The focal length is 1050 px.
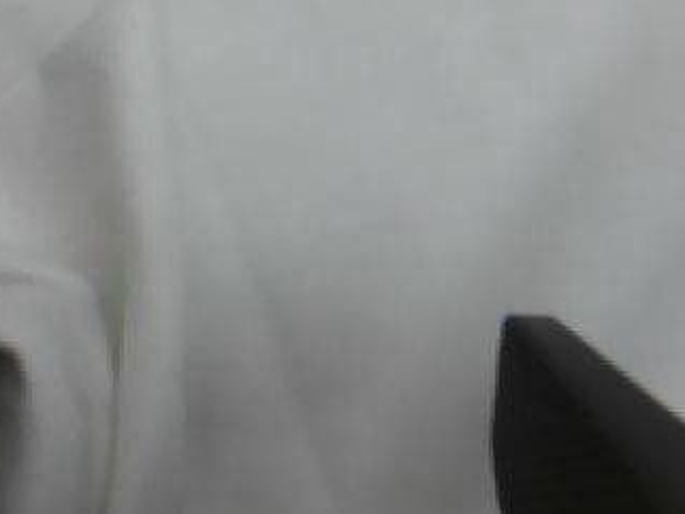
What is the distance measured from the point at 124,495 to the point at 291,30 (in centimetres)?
6.2

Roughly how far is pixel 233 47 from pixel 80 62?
21 mm

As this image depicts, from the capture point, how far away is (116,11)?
5.02 inches

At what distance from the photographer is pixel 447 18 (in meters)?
0.140

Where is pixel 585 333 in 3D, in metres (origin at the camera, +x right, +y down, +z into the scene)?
(0.034, 0.010, 0.157)

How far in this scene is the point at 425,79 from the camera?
0.467 feet

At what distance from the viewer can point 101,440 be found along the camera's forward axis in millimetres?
126

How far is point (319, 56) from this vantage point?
0.456 feet

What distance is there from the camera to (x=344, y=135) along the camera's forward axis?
0.469 ft

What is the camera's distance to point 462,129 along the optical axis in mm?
145

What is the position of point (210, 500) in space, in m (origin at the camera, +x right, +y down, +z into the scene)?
(-0.019, 0.034, 0.153)

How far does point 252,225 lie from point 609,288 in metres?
0.051

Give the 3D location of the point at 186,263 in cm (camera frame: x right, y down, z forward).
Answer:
(-2.1, 0.1, 14.1)

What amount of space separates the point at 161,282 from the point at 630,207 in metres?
0.066

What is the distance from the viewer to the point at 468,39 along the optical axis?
0.142m

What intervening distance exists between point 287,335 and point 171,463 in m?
0.024

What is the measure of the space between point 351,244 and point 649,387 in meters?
0.049

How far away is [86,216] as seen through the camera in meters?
0.129
